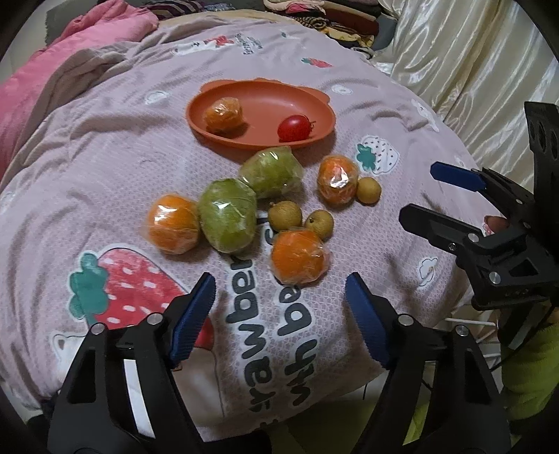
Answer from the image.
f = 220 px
- i need the depth for pixel <451, 149>
Give it in centimeters. Digits only.
= 30.5
- Of pixel <174, 161> and pixel <126, 84>, which has the smaller depth?
= pixel <174, 161>
- What is the distance between pixel <130, 171> and pixel <182, 62>, measured point to point? Give it in centimeters. Digits only.
= 26.2
- Farther one, pixel <130, 171> or pixel <182, 62>?
= pixel <182, 62>
- how far is it pixel <451, 149> to pixel <178, 85>
Give it in centimeters. Digits only.
= 48.9
- How far off is pixel <407, 99> from whoever took this picture? Give it in centimeters. Digits only.
= 34.4
- What is the depth value of pixel <178, 85>? Give it in centimeters. Digits only.
= 22.8
